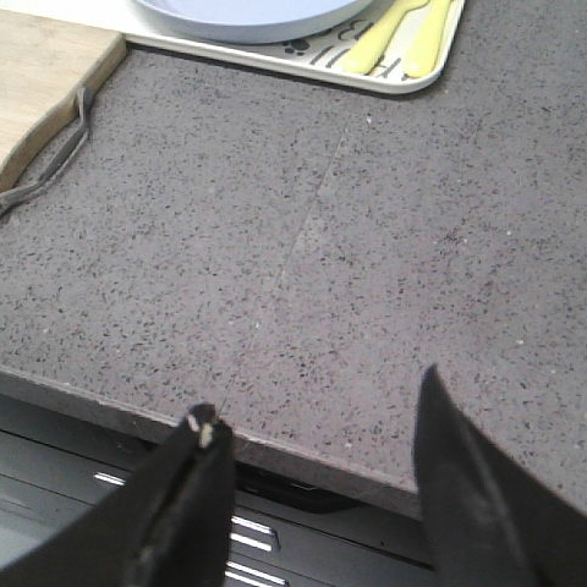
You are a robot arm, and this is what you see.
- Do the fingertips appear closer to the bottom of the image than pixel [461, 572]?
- No
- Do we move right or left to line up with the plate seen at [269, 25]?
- Left
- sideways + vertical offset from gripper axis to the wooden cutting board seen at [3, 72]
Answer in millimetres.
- Left by 212 mm, up by 57 mm
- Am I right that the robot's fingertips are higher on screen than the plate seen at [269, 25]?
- No
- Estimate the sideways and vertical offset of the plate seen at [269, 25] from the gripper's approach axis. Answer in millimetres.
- Left by 32 mm, up by 88 mm
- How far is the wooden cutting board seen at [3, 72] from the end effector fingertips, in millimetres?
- 400 mm
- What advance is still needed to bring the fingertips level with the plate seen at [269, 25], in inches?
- 13.6 in
